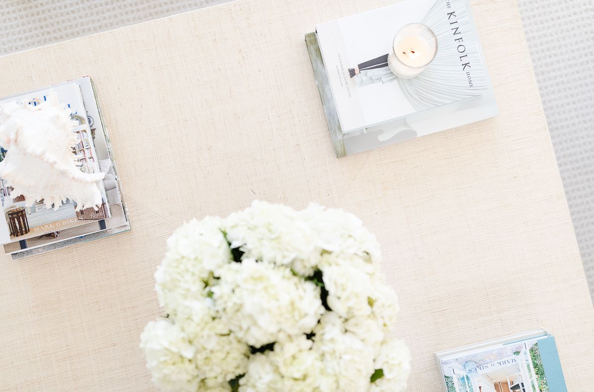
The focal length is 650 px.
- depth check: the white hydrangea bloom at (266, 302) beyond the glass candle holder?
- no
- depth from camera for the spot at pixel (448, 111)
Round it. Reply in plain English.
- The camera is separated from the spot at pixel (448, 111) by 123 cm.
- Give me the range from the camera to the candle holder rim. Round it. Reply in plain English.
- The candle holder rim sits 118 cm from the camera.
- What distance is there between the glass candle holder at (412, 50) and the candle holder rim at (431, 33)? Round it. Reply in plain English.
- The glass candle holder at (412, 50) and the candle holder rim at (431, 33) are 5 cm apart.
